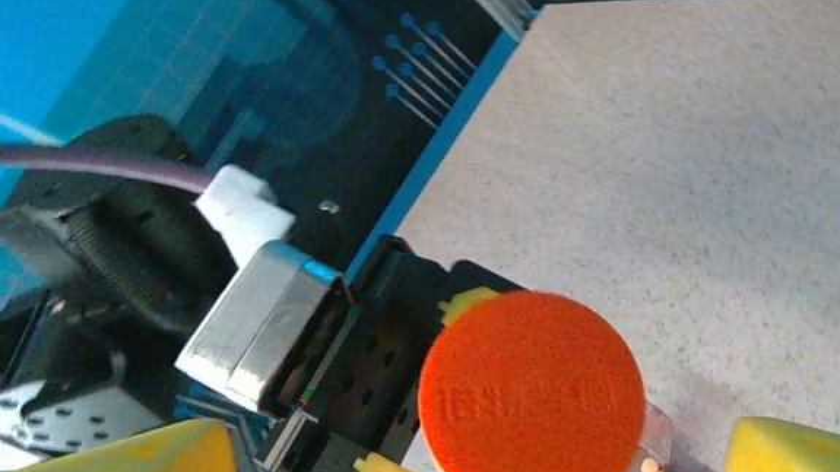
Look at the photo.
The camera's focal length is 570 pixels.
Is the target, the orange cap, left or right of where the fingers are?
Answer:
right
